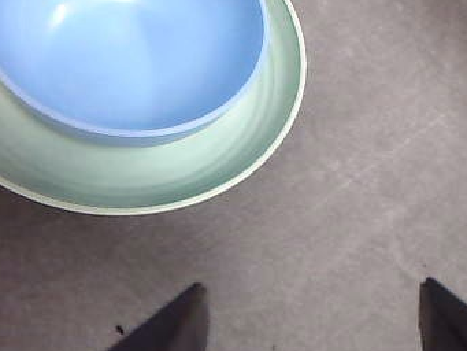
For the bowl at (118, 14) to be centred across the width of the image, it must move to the right.
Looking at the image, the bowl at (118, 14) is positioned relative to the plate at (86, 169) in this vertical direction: up.
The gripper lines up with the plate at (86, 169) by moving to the left.
